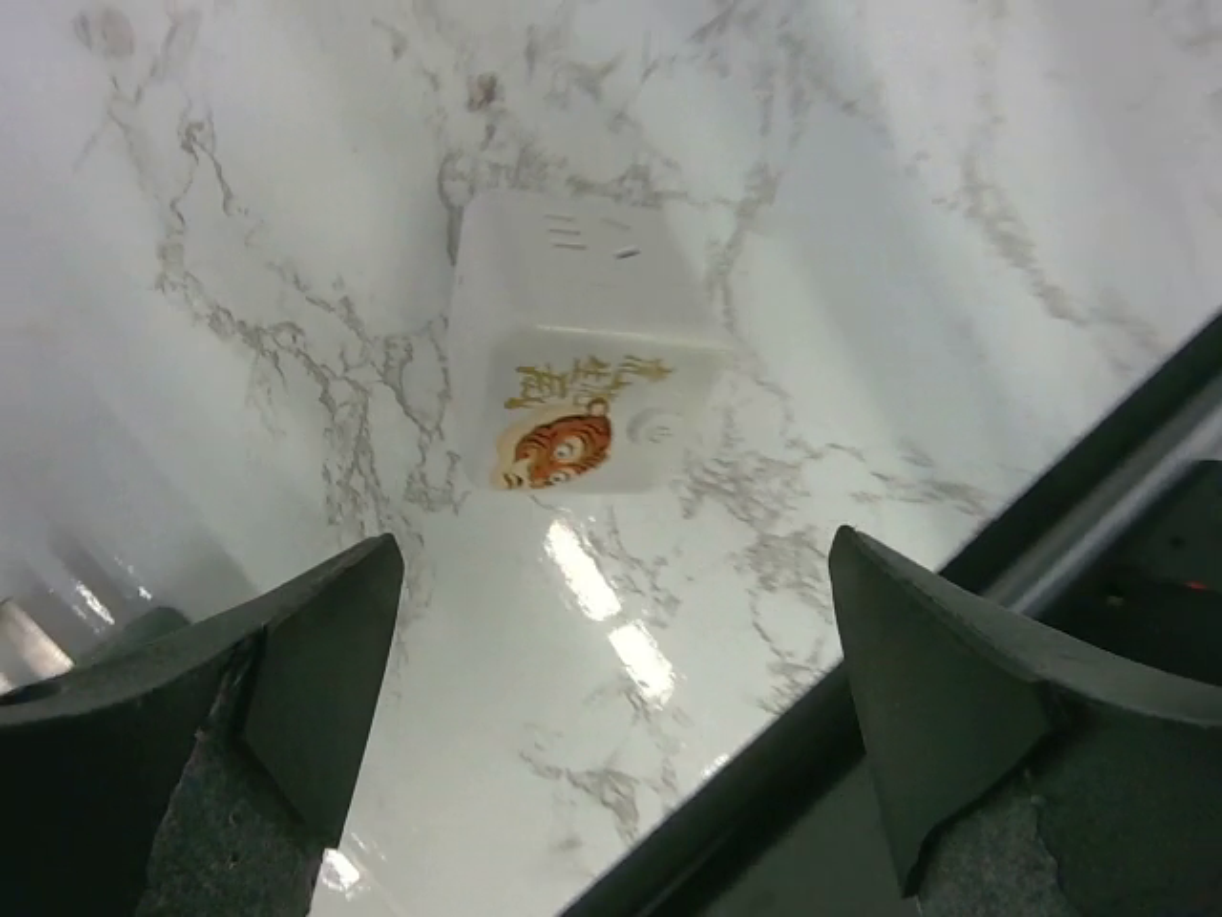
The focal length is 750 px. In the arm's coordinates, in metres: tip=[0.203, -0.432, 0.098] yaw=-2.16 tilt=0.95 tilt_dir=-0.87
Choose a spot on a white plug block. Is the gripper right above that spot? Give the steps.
White plug block: pixel (587, 342)
Spot straight below the gripper: (516, 526)
Gap right in the picture ≈ -0.003 m
Gap up in the picture ≈ 0.044 m
Picture right, in the arm's axes = (cos(yaw), sin(yaw)) = (cos(-2.16), sin(-2.16)) = (-0.556, -0.831)
Picture up, in the arm's axes = (-sin(yaw), cos(yaw)) = (0.831, -0.556)
Move = gap right × picture right + gap up × picture up = -0.003 × (-0.556, -0.831) + 0.044 × (0.831, -0.556) = (0.038, -0.022) m
Target = tip + move = (0.203, -0.432) + (0.038, -0.022) = (0.241, -0.454) m
Distance to move = √(0.038² + (-0.022)²) = 0.044 m
Lined up (within 0.02 m)? 0.044 ≥ 0.02, so no
